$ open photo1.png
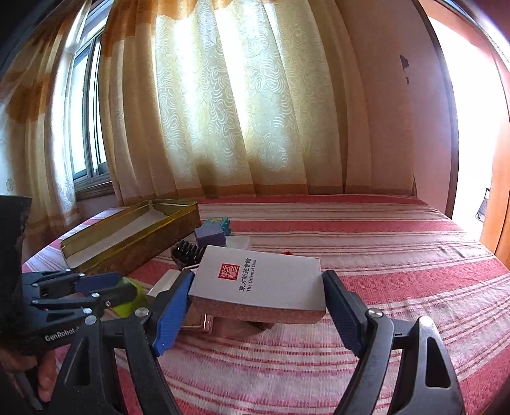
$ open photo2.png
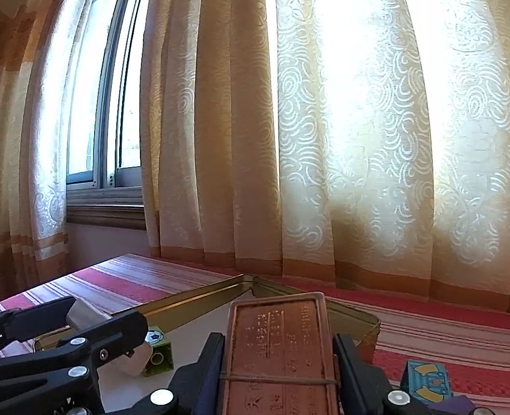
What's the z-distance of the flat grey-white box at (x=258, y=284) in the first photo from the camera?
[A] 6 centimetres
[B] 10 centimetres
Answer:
B
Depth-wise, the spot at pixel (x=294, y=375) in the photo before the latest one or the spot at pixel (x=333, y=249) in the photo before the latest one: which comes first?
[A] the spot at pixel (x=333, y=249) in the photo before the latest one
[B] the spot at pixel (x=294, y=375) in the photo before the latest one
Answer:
B
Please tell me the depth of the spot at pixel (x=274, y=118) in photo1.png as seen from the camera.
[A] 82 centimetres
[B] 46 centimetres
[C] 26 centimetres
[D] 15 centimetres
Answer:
B
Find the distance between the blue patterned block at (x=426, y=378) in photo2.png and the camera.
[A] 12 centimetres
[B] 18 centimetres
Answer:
B
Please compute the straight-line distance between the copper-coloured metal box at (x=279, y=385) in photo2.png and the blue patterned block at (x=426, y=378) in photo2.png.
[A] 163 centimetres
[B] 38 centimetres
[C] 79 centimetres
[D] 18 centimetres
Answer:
D
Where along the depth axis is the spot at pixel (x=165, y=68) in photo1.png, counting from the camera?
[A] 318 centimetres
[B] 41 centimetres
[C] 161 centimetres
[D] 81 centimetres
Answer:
B
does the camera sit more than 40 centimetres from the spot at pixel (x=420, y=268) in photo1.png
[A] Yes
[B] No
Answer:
B
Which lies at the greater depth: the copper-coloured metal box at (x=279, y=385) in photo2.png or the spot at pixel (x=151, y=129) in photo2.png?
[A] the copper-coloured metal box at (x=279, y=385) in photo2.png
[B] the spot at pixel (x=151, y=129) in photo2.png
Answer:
B
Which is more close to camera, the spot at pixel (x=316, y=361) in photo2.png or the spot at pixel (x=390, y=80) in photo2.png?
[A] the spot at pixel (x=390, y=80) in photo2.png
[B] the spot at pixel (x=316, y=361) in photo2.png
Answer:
B
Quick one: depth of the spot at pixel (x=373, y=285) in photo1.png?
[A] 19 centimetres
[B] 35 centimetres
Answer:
A
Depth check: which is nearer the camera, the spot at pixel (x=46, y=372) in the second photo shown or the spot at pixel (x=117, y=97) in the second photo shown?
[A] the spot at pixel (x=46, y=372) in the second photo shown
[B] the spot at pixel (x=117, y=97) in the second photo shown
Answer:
A
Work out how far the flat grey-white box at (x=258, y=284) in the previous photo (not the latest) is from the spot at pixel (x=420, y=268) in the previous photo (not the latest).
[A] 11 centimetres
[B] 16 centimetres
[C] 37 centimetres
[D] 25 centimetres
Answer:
D
